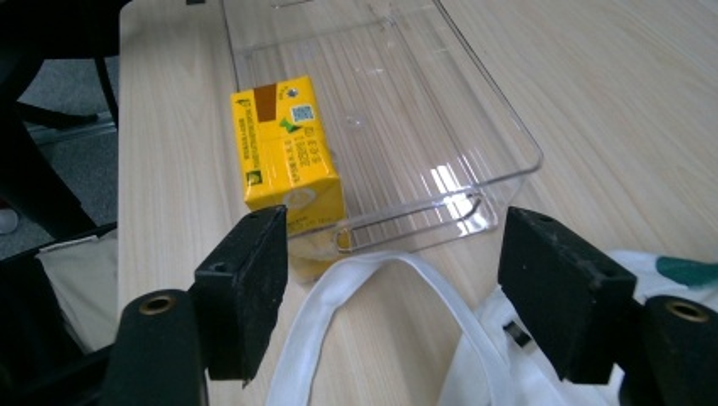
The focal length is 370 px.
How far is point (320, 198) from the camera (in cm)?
16.4
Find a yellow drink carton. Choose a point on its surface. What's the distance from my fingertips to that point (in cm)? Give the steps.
Where the fingertips would meet: at (387, 224), depth ≈ 11.2 cm
Yellow drink carton: at (288, 166), depth ≈ 15.7 cm
Forward = object depth - fingertip depth = 15.7 - 11.2 = 4.5 cm
Right of the fingertips ≈ -3.9 cm
Down from the fingertips ≈ -2.2 cm
Distance = √(forward² + right² + down²) = √(4.5² + (-3.9)² + (-2.2)²) = 6.3 cm
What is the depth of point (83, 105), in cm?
122.9
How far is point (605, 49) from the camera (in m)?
0.345
